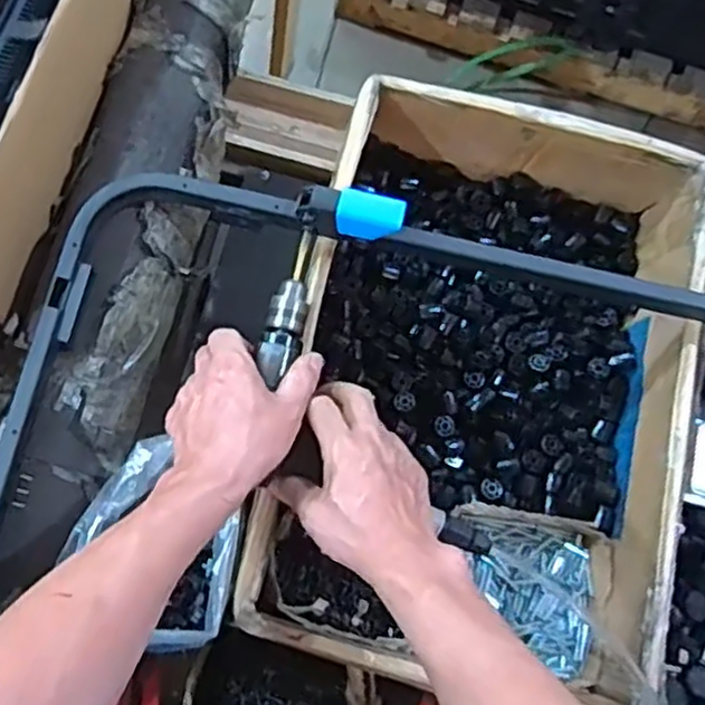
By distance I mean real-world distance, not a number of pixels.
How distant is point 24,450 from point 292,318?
0.246 metres

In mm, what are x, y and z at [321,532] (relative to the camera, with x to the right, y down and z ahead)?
(-28, 132, 573)

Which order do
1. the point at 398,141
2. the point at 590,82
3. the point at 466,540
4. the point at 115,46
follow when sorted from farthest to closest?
the point at 590,82 > the point at 398,141 > the point at 115,46 > the point at 466,540

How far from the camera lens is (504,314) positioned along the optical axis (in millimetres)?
838

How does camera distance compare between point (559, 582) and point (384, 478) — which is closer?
point (384, 478)

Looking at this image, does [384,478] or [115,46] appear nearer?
[384,478]

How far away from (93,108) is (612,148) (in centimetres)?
50.0

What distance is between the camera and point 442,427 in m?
0.795

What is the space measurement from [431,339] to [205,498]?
34.4 centimetres

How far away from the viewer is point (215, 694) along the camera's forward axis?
73.9cm

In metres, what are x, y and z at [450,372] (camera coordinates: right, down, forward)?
(0.091, 0.019, 0.799)

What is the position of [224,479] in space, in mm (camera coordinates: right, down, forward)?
(-93, 88, 534)

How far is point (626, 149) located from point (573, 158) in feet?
0.168

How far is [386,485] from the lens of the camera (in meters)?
0.574

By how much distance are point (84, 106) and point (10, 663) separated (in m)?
0.500

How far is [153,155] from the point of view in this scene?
2.259 feet

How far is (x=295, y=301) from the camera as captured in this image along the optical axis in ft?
2.124

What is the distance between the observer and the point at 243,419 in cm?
56.0

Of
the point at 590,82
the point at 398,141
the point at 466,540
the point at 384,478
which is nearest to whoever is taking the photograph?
the point at 384,478

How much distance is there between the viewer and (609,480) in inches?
31.34

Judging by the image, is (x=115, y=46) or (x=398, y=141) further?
(x=398, y=141)

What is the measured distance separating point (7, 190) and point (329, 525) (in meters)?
0.369

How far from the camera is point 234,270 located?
3.308 ft
